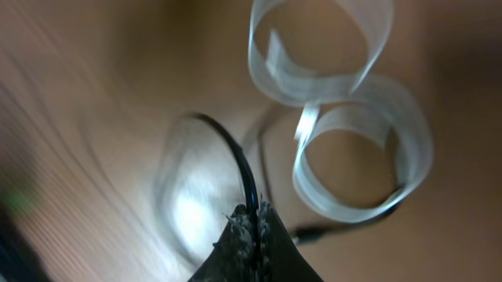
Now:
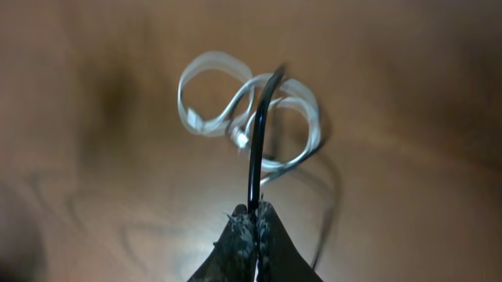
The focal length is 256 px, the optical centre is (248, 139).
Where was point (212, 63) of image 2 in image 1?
out of view
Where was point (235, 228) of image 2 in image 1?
on the gripper
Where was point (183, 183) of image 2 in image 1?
[268, 136]
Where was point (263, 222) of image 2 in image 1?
on the gripper
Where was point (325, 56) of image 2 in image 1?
out of view
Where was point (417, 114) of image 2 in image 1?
out of view
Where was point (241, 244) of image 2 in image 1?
on the gripper
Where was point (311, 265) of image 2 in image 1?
out of view
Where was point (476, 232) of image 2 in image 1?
out of view
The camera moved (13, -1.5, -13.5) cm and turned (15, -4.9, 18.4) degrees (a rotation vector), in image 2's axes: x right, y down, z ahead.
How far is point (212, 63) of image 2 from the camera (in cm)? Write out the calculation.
In image 1: out of view, so can't triangulate
Estimated depth ~ 36.2 cm
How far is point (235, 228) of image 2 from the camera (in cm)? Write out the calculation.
In image 1: it moves with the camera, so can't triangulate
Estimated depth ~ 7.8 cm
